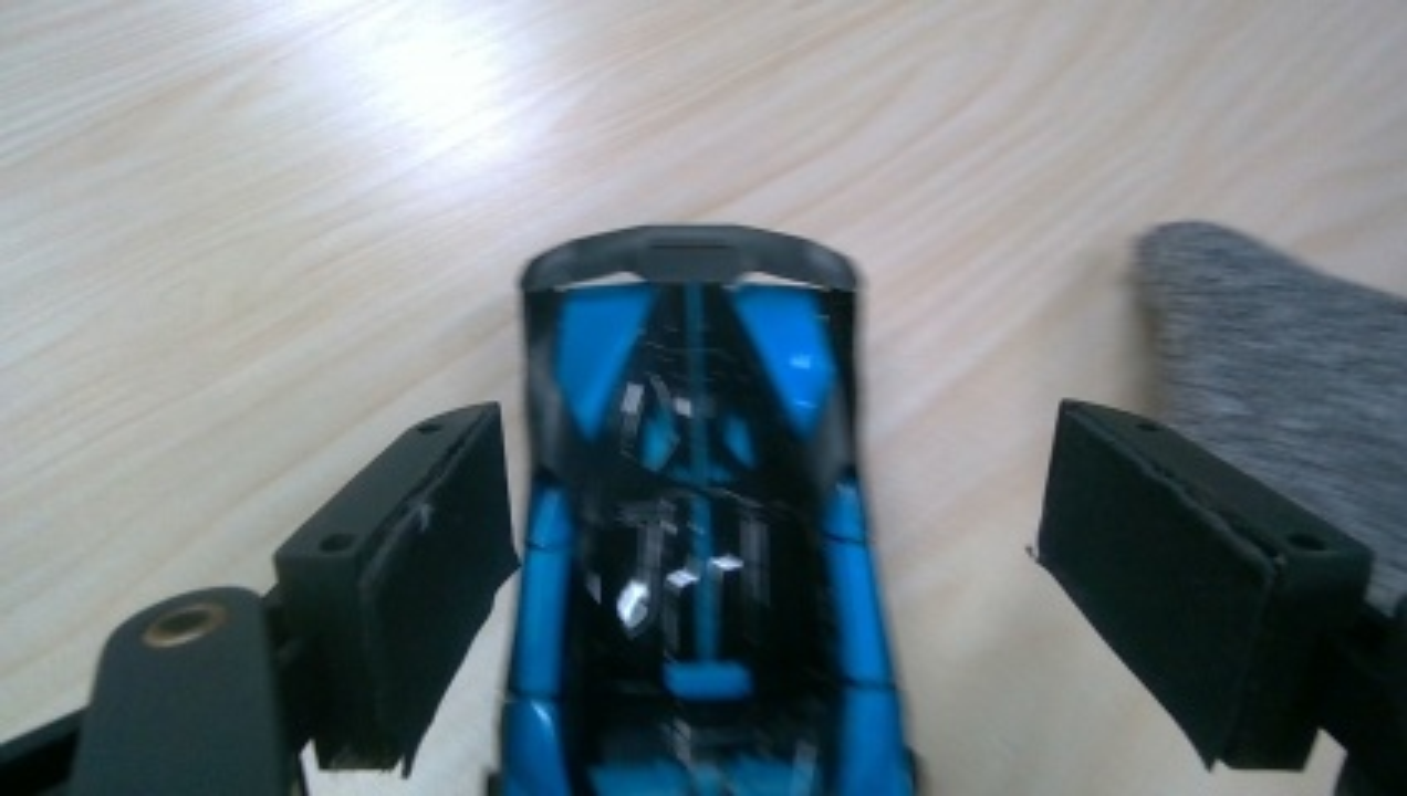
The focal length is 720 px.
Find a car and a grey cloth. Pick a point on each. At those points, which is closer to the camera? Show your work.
Car: pixel (701, 668), depth ≈ 11.3 cm
Grey cloth: pixel (1282, 339), depth ≈ 17.2 cm
Comparison: 11.3 < 17.2
Closer: car
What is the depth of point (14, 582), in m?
0.140
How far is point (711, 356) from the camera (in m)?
0.136
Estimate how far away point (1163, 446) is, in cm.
7.8
